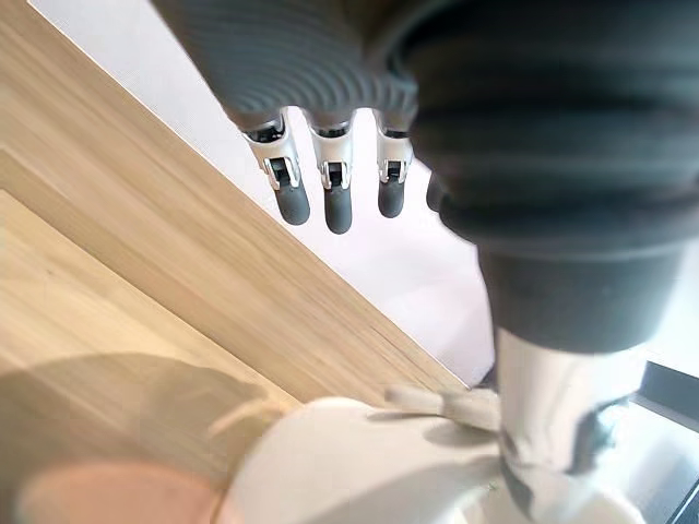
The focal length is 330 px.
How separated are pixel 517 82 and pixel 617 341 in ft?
0.153

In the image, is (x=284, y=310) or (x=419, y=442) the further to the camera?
(x=284, y=310)

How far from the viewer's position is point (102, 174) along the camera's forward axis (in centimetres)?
13.2

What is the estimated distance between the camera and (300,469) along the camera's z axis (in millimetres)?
109

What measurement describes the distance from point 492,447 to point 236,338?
111 millimetres

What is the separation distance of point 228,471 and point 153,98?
0.179 metres

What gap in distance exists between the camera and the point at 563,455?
0.069 m

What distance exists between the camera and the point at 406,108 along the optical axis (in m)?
0.074

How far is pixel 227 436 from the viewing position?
0.388 feet

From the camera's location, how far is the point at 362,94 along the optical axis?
0.230 feet

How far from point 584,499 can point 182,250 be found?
6.06 inches

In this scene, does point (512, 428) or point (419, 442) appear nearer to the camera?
point (512, 428)

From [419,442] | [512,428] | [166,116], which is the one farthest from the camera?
[166,116]

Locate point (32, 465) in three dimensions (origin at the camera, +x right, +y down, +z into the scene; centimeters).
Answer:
(-7.5, 4.5, 7.4)

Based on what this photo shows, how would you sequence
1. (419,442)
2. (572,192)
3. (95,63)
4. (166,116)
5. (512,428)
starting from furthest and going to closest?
(166,116) > (95,63) > (419,442) > (512,428) > (572,192)

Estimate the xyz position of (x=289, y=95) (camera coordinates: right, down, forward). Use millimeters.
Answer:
(-15, -38, 71)

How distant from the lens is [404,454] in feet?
0.321

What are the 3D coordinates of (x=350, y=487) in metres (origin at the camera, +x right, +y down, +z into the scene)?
(-0.003, 0.062, 0.095)

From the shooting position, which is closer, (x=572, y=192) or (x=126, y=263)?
(x=572, y=192)

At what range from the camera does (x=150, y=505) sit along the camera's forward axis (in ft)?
0.281

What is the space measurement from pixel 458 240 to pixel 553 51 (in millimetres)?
200

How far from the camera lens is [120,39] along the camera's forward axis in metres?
0.166
